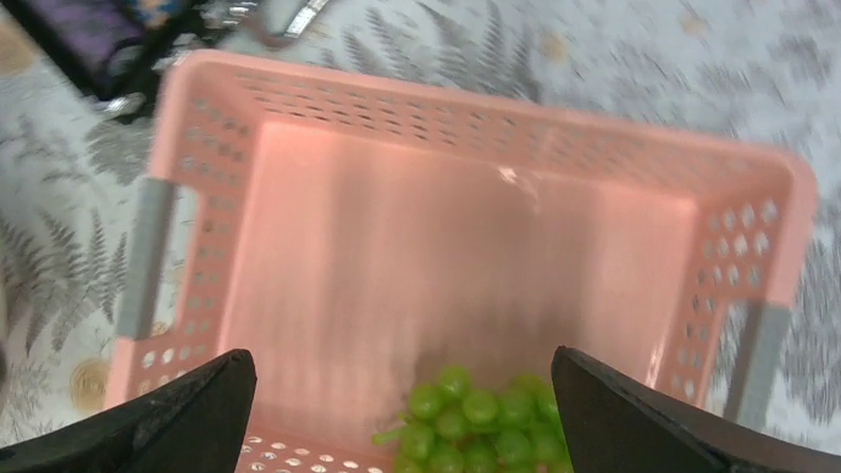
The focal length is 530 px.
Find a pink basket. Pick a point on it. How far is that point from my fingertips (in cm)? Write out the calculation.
Where the fingertips would meet: pixel (402, 361), depth: about 14.9 cm
Pink basket: pixel (441, 226), depth: about 32.1 cm
Ahead = object depth - fingertip depth = 32.1 - 14.9 = 17.2 cm
Right of the fingertips: about 2.2 cm
Down from the fingertips: about -6.1 cm
Straight-line distance = sqrt(ahead^2 + right^2 + down^2) = sqrt(17.2^2 + 2.2^2 + (-6.1)^2) = 18.4 cm
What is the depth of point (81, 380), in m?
0.352
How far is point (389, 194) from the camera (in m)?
0.324
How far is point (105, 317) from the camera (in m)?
0.349
